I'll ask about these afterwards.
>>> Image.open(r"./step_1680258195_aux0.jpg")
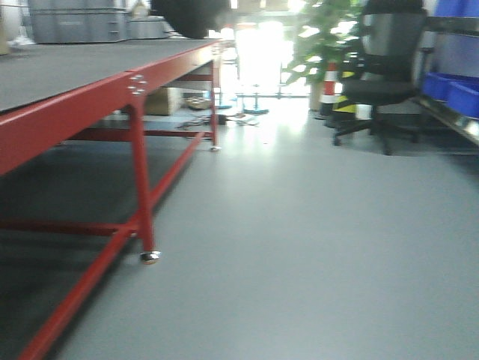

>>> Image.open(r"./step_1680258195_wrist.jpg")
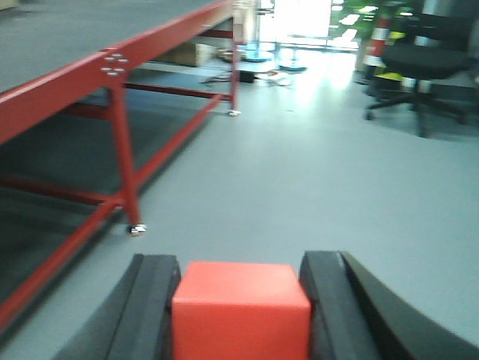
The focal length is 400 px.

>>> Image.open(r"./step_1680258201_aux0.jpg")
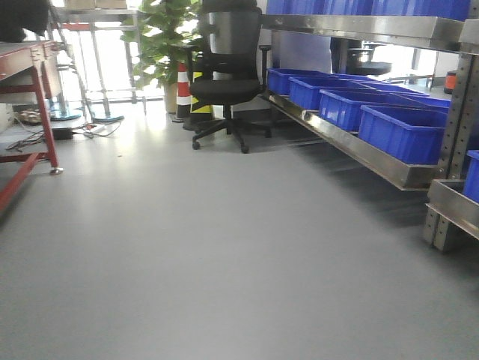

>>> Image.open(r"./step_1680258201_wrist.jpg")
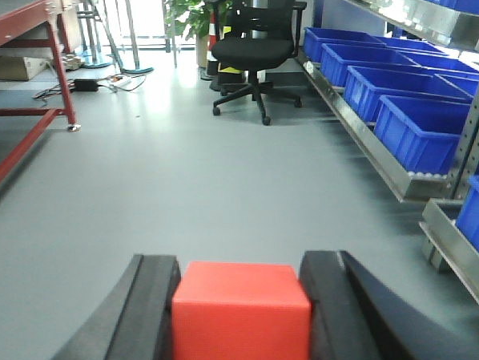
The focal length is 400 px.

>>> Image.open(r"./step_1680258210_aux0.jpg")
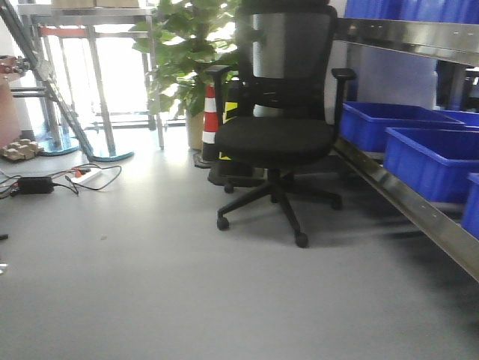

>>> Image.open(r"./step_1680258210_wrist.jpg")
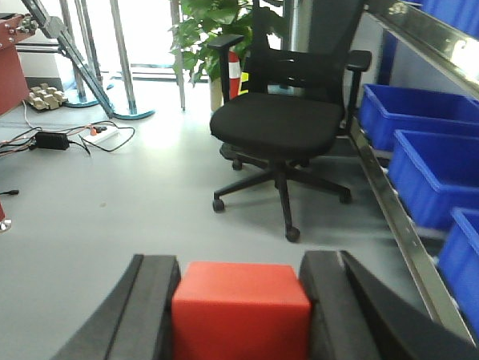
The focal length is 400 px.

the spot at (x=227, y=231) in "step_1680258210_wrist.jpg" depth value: 5 ft
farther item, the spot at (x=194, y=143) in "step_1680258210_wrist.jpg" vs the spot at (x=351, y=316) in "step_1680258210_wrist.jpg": the spot at (x=194, y=143) in "step_1680258210_wrist.jpg"
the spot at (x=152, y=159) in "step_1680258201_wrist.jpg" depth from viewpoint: 7 ft
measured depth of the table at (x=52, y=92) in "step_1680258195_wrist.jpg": 3 ft
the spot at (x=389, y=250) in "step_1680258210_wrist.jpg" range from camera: 5 ft
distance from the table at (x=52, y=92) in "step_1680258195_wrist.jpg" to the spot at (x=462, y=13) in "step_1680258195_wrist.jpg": 9 ft
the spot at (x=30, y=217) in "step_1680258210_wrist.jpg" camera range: 6 ft
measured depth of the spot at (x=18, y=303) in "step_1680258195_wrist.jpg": 4 ft
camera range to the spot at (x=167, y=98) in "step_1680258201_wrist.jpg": 10 ft
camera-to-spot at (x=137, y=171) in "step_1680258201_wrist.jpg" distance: 7 ft
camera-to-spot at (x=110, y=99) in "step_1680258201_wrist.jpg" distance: 10 ft
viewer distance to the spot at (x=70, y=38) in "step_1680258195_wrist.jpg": 4 ft
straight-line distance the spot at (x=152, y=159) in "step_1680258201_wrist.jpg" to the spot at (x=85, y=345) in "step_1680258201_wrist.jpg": 7 ft
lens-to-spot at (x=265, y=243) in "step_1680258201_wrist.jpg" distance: 5 ft
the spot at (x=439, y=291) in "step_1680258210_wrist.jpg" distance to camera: 3 ft
